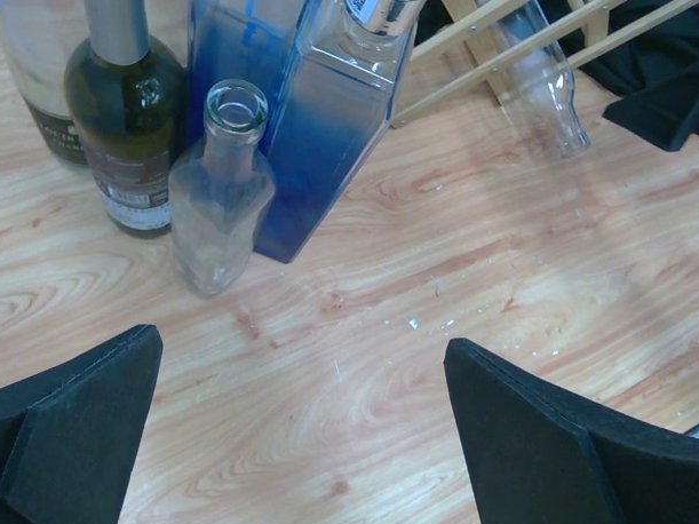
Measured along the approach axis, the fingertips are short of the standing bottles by 13.3 centimetres.
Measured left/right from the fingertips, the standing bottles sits 4.7 centimetres left.
